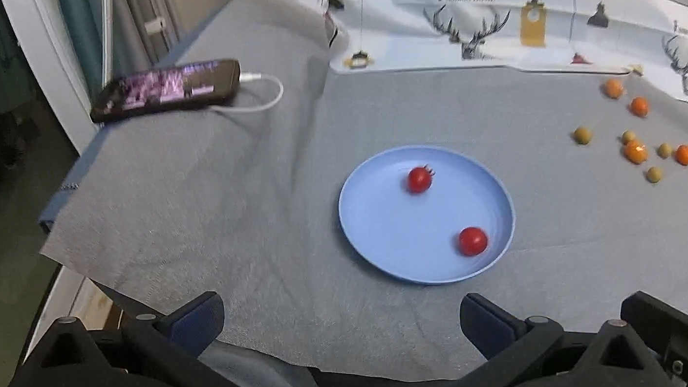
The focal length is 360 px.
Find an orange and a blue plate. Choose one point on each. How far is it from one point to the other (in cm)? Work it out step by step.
Orange: pixel (638, 107), depth ≈ 51.3 cm
Blue plate: pixel (404, 232), depth ≈ 40.2 cm
Difference across the image ≈ 54.8 cm
Depth difference = 51.3 − 40.2 = 11.1 cm
Total distance = √(difference across the image² + depth difference²) = √(54.8² + 11.1²) = 55.9 cm
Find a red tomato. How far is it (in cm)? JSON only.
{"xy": [472, 242], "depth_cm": 36.8}
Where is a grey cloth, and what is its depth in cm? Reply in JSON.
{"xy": [187, 204], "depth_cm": 27.0}
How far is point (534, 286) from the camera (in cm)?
34.9
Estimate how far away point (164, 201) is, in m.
0.261
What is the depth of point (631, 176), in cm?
43.4
